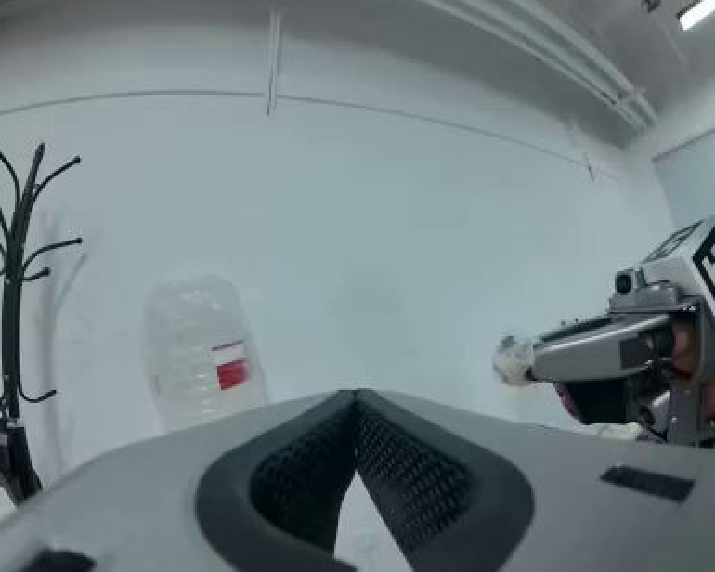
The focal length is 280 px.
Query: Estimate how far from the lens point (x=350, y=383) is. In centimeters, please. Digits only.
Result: 97.3
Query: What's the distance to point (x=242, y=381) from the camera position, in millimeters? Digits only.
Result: 670
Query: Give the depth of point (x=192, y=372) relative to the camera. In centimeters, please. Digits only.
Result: 60.5
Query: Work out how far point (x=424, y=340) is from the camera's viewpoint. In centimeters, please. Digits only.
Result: 109.4
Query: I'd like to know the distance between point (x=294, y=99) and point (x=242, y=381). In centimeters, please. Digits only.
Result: 114.7
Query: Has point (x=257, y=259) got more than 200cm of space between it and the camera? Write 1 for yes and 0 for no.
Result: 0
